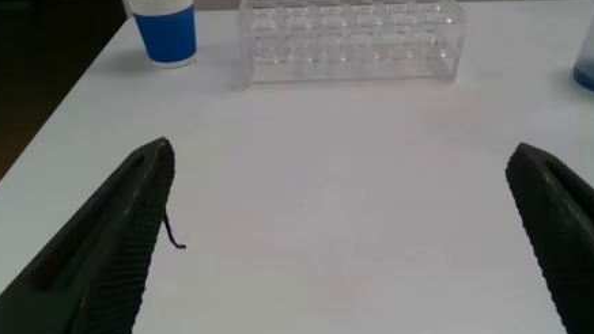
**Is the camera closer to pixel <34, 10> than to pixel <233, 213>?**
No.

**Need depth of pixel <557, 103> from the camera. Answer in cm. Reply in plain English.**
The distance from the camera to pixel <557, 103> is 44.6 centimeters.

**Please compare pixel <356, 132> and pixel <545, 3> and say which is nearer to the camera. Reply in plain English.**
The nearer to the camera, of pixel <356, 132> and pixel <545, 3>, is pixel <356, 132>.

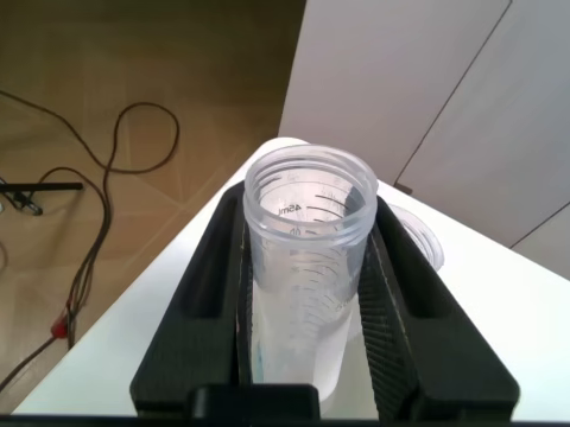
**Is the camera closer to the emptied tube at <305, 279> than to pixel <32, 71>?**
Yes.

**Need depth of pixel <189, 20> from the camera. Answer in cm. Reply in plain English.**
The distance from the camera to pixel <189, 20> is 175.0 centimeters.

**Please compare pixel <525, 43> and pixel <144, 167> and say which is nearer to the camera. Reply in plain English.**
The nearer to the camera, of pixel <525, 43> and pixel <144, 167>, is pixel <525, 43>.

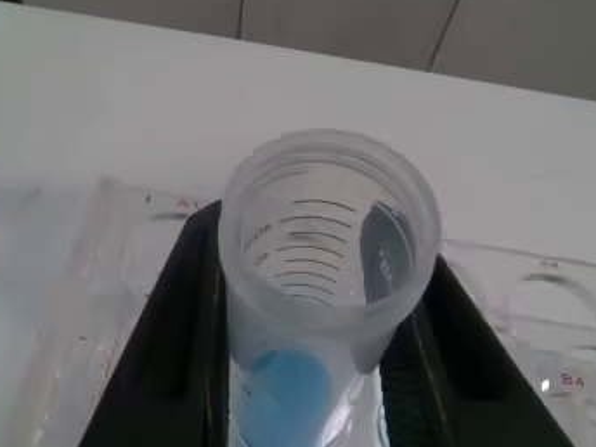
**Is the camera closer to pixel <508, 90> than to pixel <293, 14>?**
Yes.

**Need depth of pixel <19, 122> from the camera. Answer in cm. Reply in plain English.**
The distance from the camera to pixel <19, 122> is 26.0 centimeters.

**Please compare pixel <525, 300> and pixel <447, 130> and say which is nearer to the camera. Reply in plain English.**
The nearer to the camera, of pixel <525, 300> and pixel <447, 130>, is pixel <525, 300>.

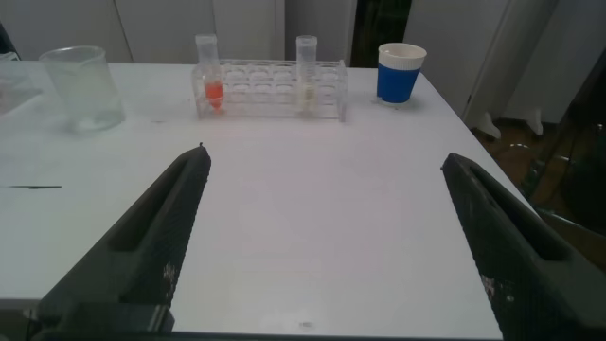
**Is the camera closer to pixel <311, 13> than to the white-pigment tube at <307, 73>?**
No.

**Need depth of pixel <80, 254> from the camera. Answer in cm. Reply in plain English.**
The distance from the camera to pixel <80, 254> is 29.3 centimeters.

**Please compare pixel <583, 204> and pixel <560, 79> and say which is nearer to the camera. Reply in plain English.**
The nearer to the camera, of pixel <583, 204> and pixel <560, 79>, is pixel <583, 204>.

